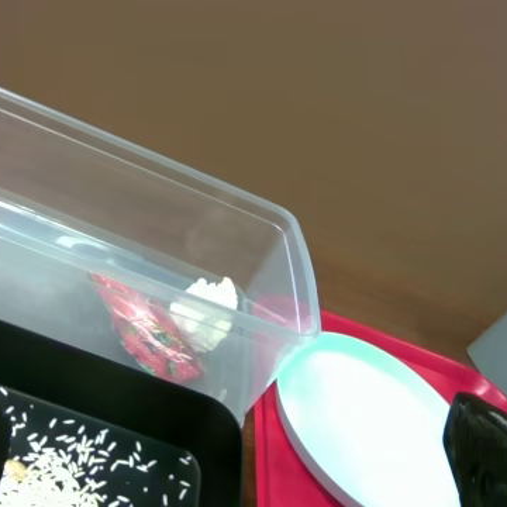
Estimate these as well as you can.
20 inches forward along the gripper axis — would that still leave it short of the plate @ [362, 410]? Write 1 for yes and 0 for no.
0
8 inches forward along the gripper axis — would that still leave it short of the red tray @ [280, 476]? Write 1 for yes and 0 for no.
0
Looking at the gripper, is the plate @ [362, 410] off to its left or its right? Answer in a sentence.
Aligning the TCP with the plate @ [362, 410] requires a shift to the right.
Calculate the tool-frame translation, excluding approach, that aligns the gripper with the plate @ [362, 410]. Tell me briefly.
It's 4.4 inches right and 8.4 inches down.
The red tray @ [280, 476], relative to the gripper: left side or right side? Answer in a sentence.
To center on the red tray @ [280, 476], the arm must translate right.
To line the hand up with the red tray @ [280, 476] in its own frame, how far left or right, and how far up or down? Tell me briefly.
Move 1.4 inches right and 7.5 inches down.
